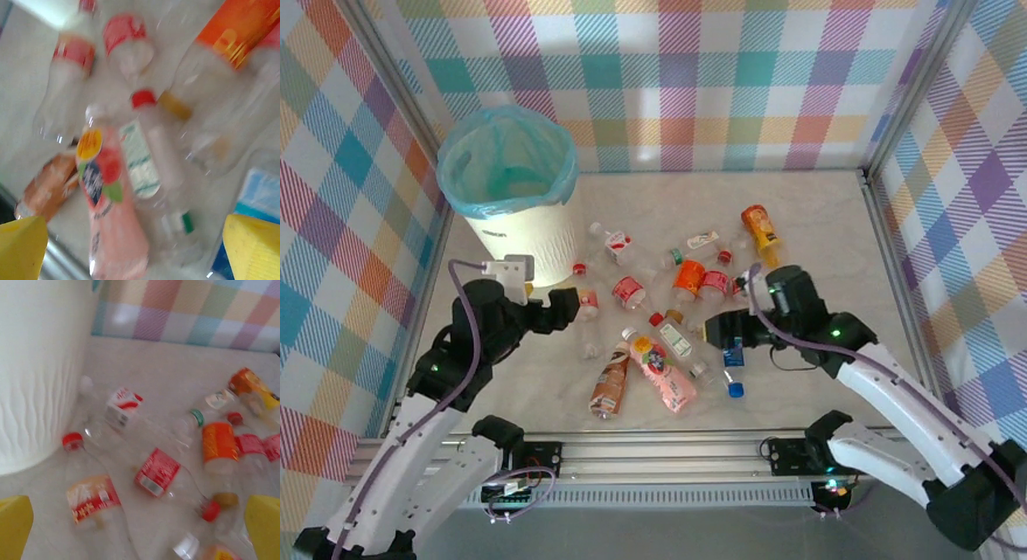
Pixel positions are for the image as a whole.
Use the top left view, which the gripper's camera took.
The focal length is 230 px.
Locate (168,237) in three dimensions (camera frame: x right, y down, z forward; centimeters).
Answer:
(2.9, 10.2, 23.9)

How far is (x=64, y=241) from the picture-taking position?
13.29 inches

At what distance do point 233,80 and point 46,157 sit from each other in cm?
31.9

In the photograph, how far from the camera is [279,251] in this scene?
64mm

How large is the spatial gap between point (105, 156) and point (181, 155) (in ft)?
0.278

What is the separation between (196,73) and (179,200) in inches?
5.27

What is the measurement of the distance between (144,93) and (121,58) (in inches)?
2.32

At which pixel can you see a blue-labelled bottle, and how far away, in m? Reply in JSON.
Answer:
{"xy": [273, 195], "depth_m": 0.175}

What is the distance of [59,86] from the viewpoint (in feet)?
1.128

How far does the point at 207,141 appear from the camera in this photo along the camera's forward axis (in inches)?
9.31

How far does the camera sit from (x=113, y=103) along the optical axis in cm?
34.5

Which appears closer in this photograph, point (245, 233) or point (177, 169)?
point (245, 233)

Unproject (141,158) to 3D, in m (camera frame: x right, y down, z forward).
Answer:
(0.001, 0.019, 0.227)

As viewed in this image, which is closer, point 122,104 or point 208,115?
point 208,115

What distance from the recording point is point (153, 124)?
232mm

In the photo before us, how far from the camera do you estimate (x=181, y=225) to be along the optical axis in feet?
0.747

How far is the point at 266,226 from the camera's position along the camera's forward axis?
0.259ft

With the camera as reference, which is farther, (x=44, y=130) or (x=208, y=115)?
(x=44, y=130)
